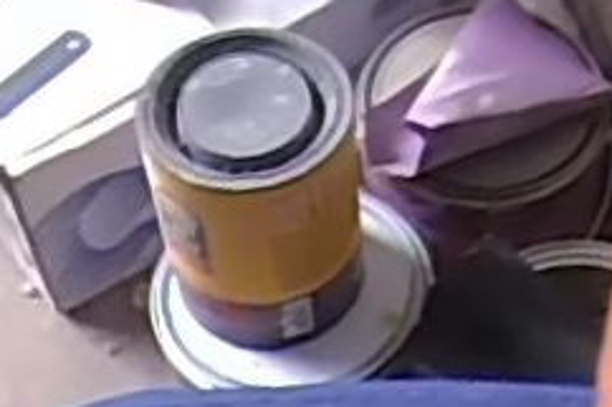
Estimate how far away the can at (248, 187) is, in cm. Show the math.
Opposite edges: (248, 28), (248, 348)
Actual size: about 16.9 cm
Apparent size = 348 - 28 = 320 px
Focal length: about 1510 px
Distance from the camera = focal length * actual size / apparent size = 1510 * 16.9 / 320 = 79.7 cm
